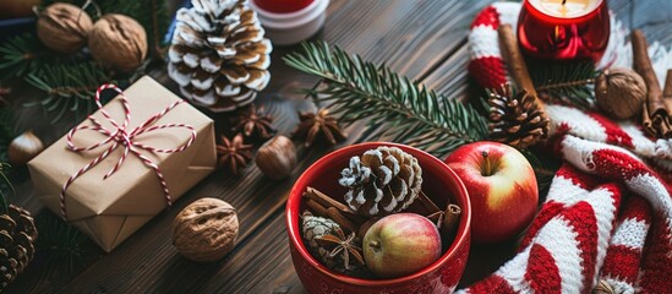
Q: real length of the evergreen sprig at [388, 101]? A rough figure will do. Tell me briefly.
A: That's around 6 inches.
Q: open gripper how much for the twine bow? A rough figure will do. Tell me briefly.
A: Looks like 4 inches.
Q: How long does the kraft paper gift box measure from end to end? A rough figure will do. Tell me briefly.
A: Approximately 5 inches.
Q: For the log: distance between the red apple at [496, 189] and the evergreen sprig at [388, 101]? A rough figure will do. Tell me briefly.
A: The distance is about 5 inches.
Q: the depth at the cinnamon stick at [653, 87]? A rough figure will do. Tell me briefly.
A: Its depth is about 37 inches.
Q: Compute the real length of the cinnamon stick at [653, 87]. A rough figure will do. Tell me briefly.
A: Roughly 3 inches.
